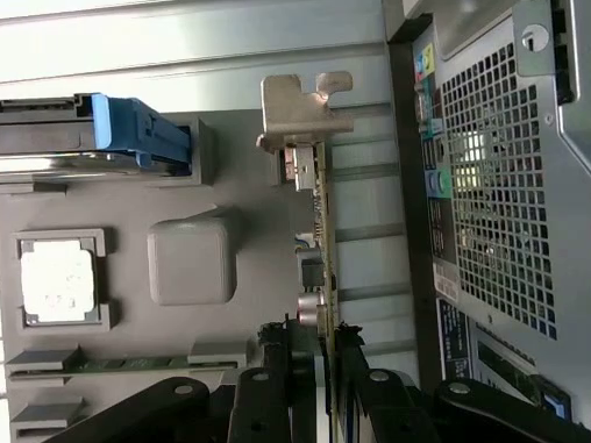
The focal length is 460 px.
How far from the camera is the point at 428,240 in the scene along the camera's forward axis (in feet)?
0.94

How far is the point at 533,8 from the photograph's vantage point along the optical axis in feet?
0.47

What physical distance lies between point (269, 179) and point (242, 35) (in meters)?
0.10

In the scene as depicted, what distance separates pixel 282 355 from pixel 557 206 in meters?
0.10

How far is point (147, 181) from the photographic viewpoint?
0.28 metres

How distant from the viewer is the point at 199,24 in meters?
0.29

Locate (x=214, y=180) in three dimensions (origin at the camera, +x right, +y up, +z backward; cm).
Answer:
(-5.2, 2.6, -29.2)

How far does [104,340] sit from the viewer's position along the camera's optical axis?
0.977 feet

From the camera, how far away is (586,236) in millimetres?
141

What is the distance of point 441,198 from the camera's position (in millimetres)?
262

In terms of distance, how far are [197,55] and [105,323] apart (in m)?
0.18

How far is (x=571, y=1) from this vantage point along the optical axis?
0.14 m

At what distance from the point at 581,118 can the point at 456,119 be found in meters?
0.08

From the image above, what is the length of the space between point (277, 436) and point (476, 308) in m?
0.18

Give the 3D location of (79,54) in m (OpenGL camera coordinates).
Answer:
(-0.139, 0.108, -0.288)

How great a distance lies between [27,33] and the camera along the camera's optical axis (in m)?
0.29

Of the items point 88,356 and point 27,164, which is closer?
point 27,164

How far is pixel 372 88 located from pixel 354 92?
0.040ft

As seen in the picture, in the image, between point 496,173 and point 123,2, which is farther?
point 123,2

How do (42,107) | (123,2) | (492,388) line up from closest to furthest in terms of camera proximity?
1. (492,388)
2. (42,107)
3. (123,2)

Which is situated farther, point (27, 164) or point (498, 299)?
point (498, 299)

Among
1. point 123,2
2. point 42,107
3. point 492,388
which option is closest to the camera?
point 492,388

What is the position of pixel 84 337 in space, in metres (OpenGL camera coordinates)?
(-0.138, -0.076, -0.297)
